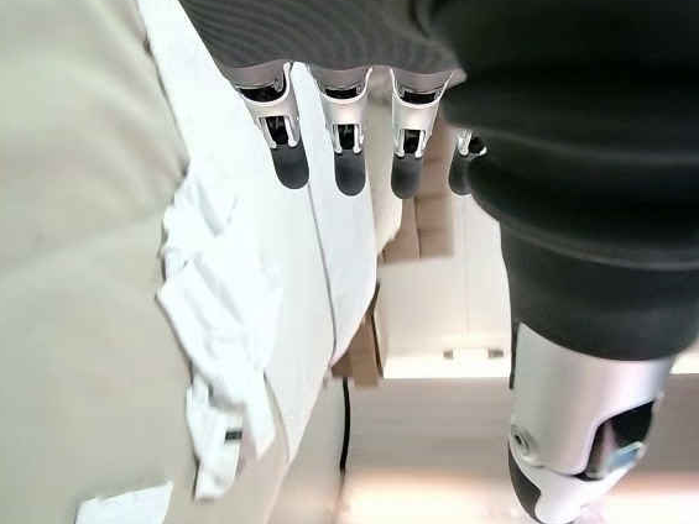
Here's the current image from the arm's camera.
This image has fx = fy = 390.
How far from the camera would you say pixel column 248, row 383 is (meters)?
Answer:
0.483
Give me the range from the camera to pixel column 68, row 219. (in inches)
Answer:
12.5
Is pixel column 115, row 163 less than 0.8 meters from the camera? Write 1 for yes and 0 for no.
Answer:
1
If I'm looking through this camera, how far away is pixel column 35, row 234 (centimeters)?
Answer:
29.4
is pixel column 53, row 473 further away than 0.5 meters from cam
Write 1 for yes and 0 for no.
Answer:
0
